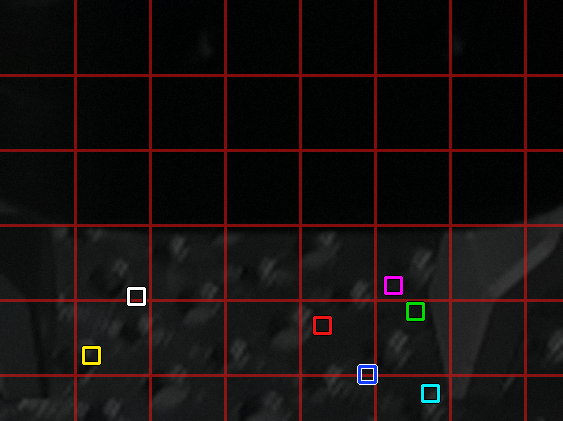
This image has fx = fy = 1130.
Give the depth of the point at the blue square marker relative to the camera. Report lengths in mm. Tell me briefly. Estimated at 228 millimeters.
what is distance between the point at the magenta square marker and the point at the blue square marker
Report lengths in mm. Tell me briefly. ~21 millimeters
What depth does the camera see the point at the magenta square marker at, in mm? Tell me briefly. Roughly 239 millimeters from the viewpoint.
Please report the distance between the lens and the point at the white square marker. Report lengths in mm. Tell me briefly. Maybe 238 millimeters.
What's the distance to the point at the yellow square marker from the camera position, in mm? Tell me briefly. Somewhere near 231 millimeters.
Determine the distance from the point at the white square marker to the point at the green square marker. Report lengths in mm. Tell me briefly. approx 58 millimeters
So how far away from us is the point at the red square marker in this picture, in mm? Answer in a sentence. It's about 234 millimeters away.
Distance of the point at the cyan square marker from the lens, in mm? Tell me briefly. 226 millimeters, roughly.
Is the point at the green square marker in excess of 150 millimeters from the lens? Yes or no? yes
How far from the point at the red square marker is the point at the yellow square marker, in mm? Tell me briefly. Around 48 millimeters.
